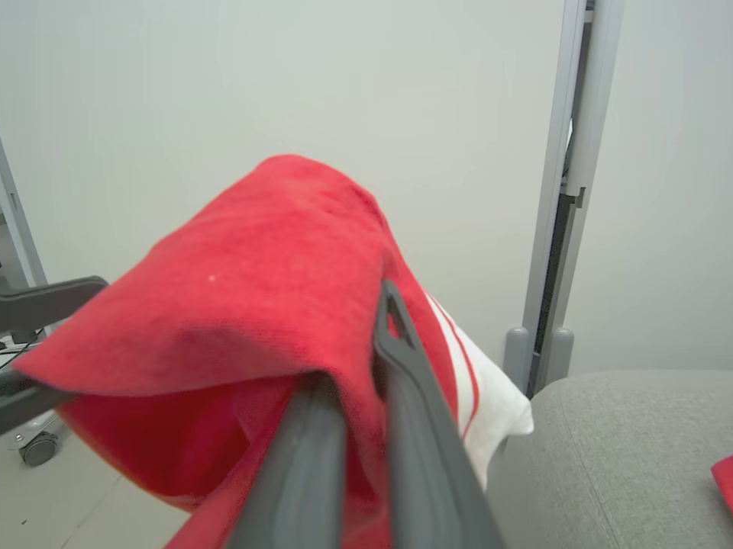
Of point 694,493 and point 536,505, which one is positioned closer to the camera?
point 694,493

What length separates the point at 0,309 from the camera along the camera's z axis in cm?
11.1

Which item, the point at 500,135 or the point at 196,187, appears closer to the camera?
the point at 500,135

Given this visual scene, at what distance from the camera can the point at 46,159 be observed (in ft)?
2.19

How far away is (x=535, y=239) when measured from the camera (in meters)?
0.63

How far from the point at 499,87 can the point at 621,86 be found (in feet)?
0.57

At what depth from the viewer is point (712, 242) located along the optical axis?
1.943 ft

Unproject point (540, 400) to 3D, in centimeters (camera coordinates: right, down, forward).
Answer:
(20.1, 14.6, 42.6)

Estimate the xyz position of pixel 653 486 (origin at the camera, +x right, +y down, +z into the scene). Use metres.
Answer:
(0.219, 0.163, 0.274)

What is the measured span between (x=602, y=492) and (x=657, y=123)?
1.735ft

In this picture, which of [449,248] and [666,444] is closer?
[666,444]

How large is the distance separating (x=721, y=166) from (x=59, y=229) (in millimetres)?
1166

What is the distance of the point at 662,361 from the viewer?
0.69 meters

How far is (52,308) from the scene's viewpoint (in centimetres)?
11.9

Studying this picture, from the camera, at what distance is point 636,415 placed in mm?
341

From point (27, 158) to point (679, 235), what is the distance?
1157mm

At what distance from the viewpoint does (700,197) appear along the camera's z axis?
1.860ft
